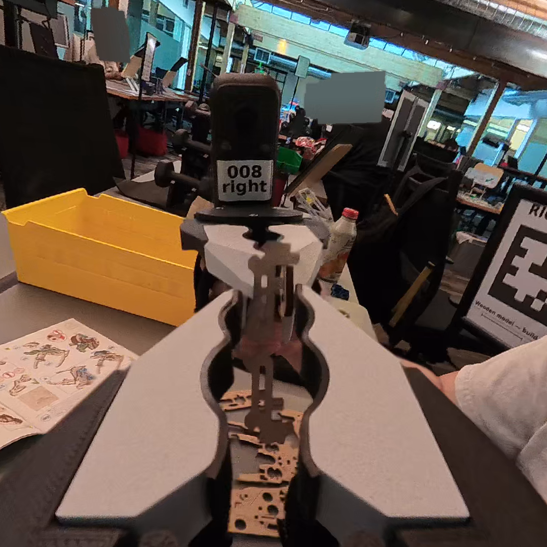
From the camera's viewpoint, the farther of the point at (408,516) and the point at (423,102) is the point at (423,102).
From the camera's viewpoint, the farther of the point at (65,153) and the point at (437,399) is the point at (65,153).
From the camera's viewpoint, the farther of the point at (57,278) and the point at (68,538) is the point at (57,278).
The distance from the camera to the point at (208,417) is 3 inches.
